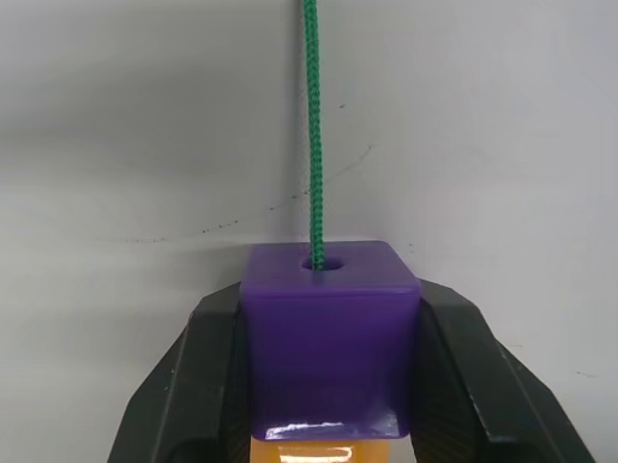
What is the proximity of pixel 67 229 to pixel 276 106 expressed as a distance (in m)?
0.05

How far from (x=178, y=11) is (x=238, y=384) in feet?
0.21

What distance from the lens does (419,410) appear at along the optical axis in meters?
0.07

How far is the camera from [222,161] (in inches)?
3.68

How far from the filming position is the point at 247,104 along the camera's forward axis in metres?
0.09

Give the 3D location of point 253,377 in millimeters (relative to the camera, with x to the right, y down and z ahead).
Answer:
(-9, 24, 78)

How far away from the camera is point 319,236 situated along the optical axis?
8.7cm

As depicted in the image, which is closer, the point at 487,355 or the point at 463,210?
the point at 487,355

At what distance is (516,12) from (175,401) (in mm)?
87

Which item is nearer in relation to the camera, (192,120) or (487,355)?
(487,355)

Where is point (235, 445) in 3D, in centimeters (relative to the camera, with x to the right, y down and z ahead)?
(-1.0, 2.9, 6.3)

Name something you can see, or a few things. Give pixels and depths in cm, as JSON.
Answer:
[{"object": "purple block", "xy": [328, 325], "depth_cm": 7.5}]

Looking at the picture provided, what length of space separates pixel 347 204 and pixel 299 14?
3.6 cm

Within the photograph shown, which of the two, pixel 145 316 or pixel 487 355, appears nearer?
pixel 487 355

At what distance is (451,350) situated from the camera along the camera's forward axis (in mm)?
65

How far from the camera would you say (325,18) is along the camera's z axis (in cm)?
8.5

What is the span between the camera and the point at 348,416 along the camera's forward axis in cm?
8.0

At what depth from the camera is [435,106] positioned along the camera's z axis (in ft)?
0.30
